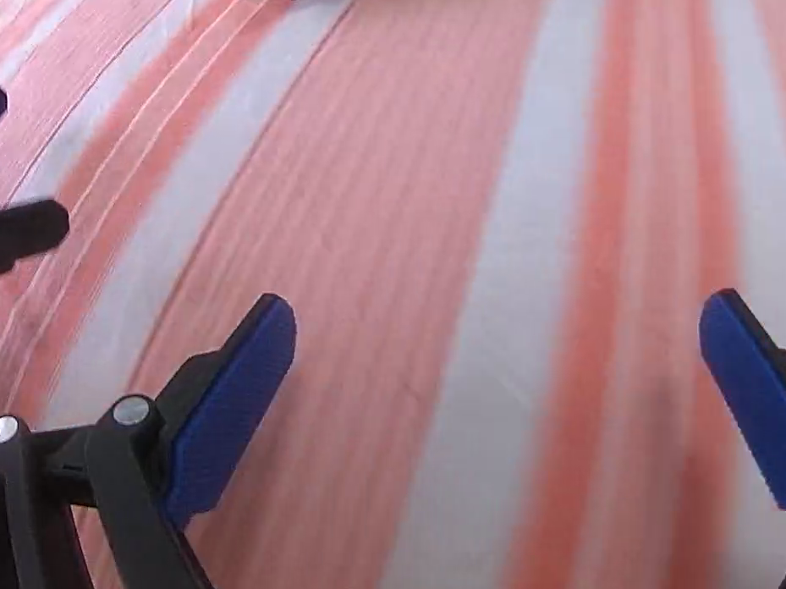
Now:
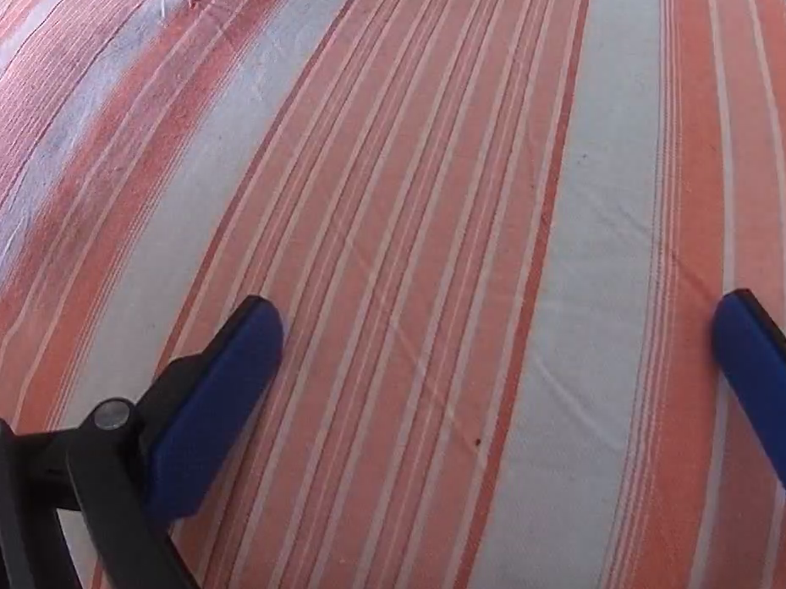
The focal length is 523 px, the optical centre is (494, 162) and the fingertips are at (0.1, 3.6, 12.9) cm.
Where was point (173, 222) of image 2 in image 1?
[166, 222]
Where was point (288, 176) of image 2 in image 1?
[275, 184]
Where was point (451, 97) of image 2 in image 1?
[412, 119]
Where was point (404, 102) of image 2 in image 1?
[378, 123]
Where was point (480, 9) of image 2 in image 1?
[445, 43]
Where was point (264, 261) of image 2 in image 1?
[254, 262]
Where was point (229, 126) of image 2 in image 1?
[221, 137]
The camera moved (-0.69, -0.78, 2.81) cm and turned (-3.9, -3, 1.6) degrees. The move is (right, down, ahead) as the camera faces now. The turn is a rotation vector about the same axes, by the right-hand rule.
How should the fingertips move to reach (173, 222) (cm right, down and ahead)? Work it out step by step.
In image 1: (166, 222)
Lens distortion: too large to triangulate
Depth by eye ≈ 12.7 cm
Right of the camera ≈ -9.1 cm
Down from the camera ≈ 1.7 cm
Offset = (right, down, depth) - fingertips = (-9.1, 1.7, 12.7) - (0.1, 3.6, 12.9) = (-9.2, -1.9, -0.2) cm
Is that point where the fingertips would close? no
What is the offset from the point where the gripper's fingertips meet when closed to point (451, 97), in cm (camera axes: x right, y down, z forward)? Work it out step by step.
In image 1: (412, 119)
Lens distortion: too large to triangulate
Depth by eye ≈ 15.1 cm
Right of the camera = (x - centre x) * depth / focal length = (451 - 494) * 15.1 / 523 = -1.2 cm
Down from the camera = (y - centre y) * depth / focal length = (97 - 162) * 15.1 / 523 = -1.9 cm
Offset = (right, down, depth) - fingertips = (-1.2, -1.9, 15.1) - (0.1, 3.6, 12.9) = (-1.3, -5.5, 2.2) cm
Is that point where the fingertips would close? no
